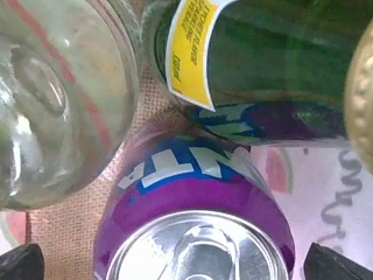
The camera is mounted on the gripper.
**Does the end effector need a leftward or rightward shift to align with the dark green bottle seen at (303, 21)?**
Hmm, right.

